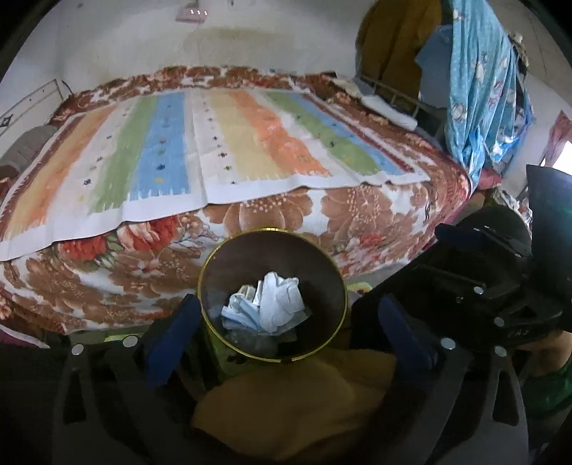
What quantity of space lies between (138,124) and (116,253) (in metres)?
0.48

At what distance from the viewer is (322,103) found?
0.98 meters

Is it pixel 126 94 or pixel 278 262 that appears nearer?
pixel 278 262

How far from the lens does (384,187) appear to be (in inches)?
20.52

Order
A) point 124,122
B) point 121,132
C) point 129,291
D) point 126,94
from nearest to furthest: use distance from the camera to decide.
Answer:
point 129,291, point 121,132, point 124,122, point 126,94

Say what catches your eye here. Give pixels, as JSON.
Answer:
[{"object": "bin", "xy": [211, 322]}]

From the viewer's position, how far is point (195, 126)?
533 mm

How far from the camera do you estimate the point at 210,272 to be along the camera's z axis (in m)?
0.35

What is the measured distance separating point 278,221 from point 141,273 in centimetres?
29.0

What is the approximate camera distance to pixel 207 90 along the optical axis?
32.33 inches

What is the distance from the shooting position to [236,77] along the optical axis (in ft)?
3.25

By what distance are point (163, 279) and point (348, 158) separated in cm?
54.4

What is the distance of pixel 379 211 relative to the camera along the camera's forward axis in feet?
1.68

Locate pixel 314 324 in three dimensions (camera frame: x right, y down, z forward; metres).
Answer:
(0.049, 0.176, 0.412)

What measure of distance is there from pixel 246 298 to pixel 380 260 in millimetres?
528

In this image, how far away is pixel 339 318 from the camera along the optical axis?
13.08 inches

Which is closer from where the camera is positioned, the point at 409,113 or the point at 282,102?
the point at 282,102

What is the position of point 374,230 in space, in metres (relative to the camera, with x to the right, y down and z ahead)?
(0.216, -0.016, 0.530)
